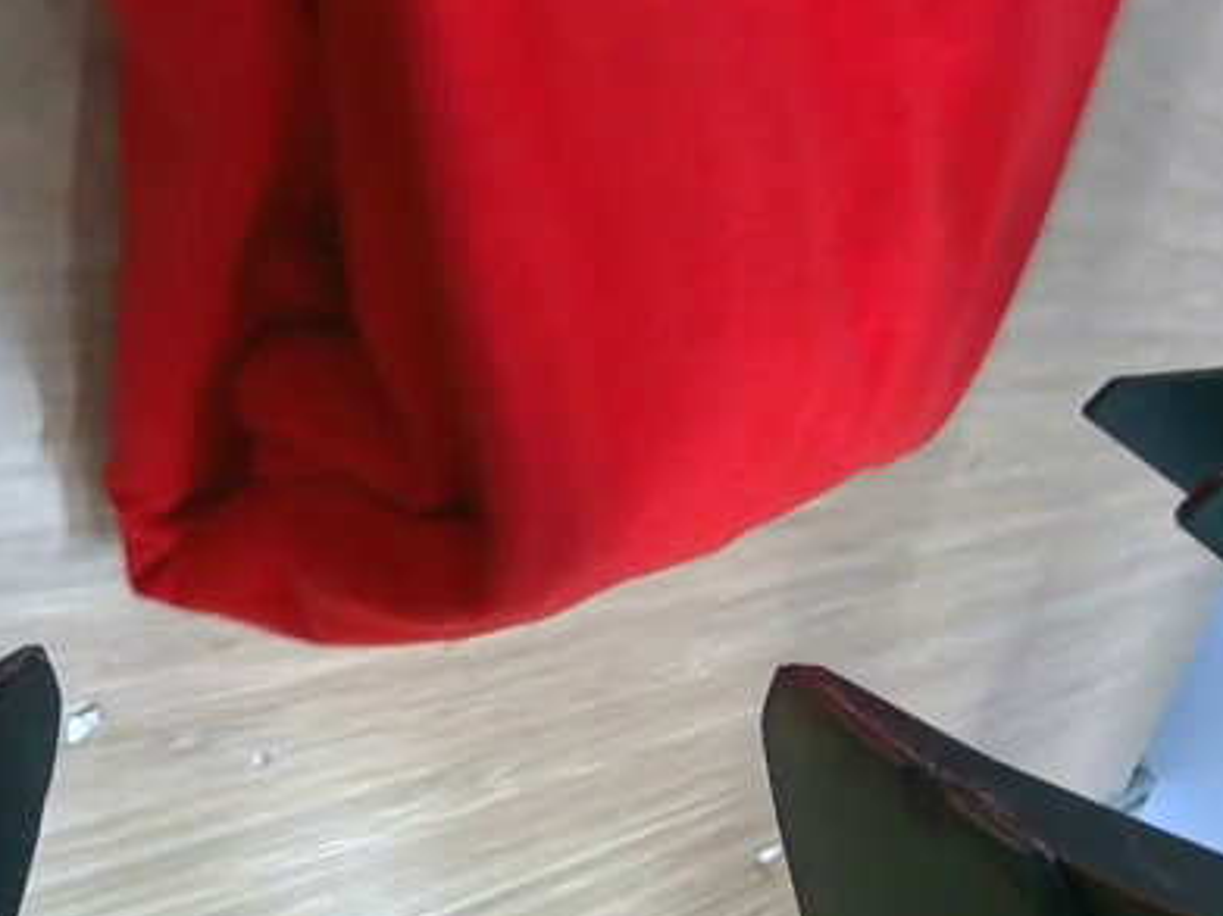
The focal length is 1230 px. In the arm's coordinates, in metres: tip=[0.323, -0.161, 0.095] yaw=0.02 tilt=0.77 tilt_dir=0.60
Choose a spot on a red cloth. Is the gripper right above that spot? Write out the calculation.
Red cloth: at (602, 120)
Spot straight below the gripper: (156, 481)
Error right in the image ~ 0.057 m
Error up in the image ~ 0.054 m
Image right, in the arm's axes = (cos(yaw), sin(yaw)) = (cos(0.02), sin(0.02)) = (1.000, 0.020)
Image up, in the arm's axes = (-sin(yaw), cos(yaw)) = (-0.020, 1.000)
Move = error right * image right + error up * image up = 0.057 * (1.000, 0.020) + 0.054 * (-0.020, 1.000) = (0.056, 0.055) m
New position = tip + move = (0.323, -0.161) + (0.056, 0.055) = (0.379, -0.106) m
Distance to move = sqrt(0.056**2 + 0.055**2) = 0.078 m
Lined up (within 0.02 m)? 0.078 >= 0.02, so no
